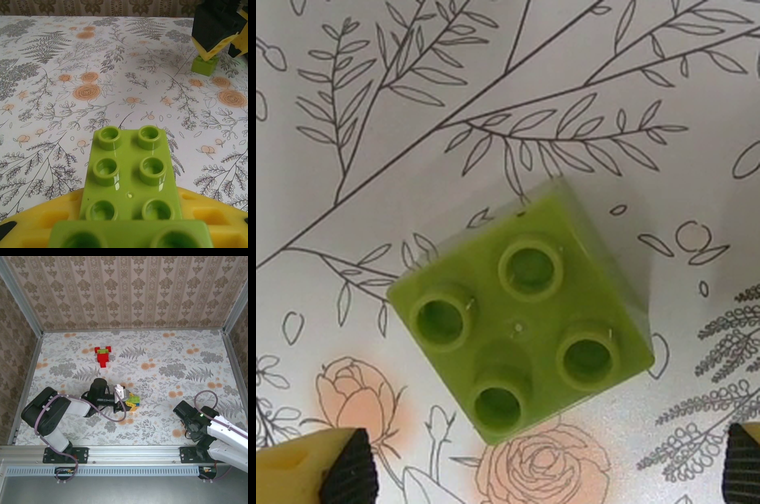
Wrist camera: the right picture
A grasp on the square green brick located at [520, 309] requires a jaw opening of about 3 centimeters.
